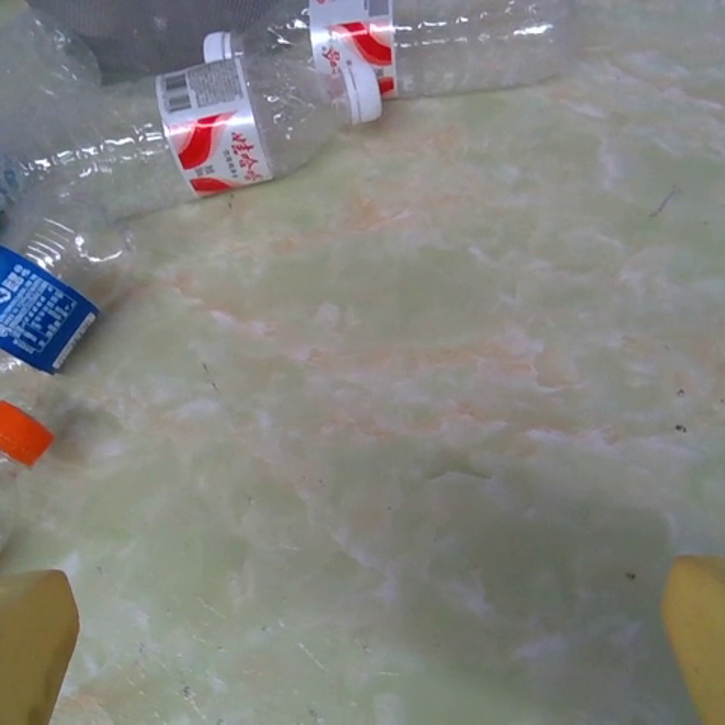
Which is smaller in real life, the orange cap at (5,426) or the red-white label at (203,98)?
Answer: orange cap
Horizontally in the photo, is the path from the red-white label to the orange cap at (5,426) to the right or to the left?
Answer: left
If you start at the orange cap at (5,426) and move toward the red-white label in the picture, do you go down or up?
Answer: up
